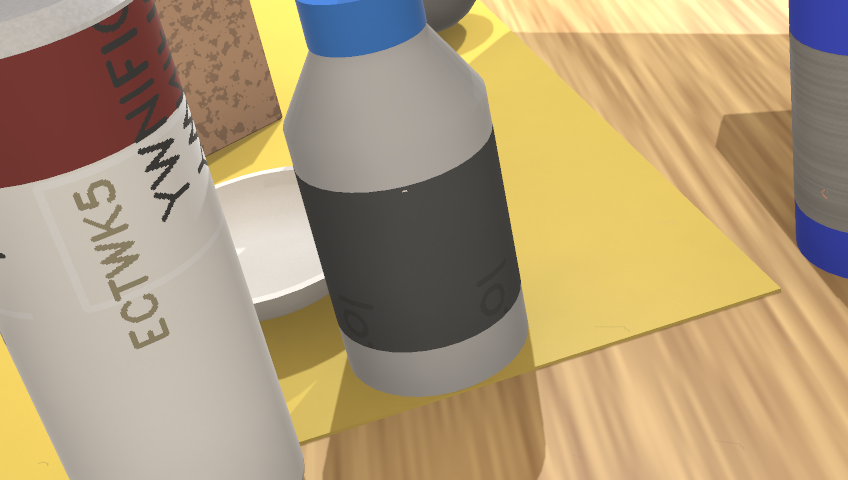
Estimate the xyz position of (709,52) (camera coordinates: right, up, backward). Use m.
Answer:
(0.115, 0.076, -0.456)

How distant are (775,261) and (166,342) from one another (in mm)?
181

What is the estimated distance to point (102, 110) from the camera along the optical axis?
0.677 ft

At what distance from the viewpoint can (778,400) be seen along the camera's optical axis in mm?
275

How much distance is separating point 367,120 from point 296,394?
89 millimetres

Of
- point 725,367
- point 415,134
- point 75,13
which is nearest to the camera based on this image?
point 75,13

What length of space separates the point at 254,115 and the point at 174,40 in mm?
49

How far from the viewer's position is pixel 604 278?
0.332 meters

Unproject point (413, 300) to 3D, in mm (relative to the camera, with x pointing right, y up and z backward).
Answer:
(-3, -15, -285)

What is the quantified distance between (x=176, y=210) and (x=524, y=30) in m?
0.320

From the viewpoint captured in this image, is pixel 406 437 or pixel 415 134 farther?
pixel 406 437

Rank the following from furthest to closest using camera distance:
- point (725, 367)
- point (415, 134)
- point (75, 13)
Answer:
point (725, 367) > point (415, 134) > point (75, 13)

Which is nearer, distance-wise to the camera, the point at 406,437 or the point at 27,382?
the point at 27,382

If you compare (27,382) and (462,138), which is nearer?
(27,382)

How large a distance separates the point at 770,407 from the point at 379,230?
0.341ft

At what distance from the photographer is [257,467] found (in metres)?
0.256

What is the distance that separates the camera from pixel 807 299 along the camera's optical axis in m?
0.306

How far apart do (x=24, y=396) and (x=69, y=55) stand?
17.0 cm

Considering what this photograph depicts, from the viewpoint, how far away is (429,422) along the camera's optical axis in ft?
0.962

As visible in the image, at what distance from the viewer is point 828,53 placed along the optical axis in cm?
28.1

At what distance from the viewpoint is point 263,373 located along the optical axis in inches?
10.10

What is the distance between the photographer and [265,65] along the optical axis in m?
0.468

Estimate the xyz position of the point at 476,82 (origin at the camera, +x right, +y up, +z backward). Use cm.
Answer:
(1.3, 3.9, -27.9)
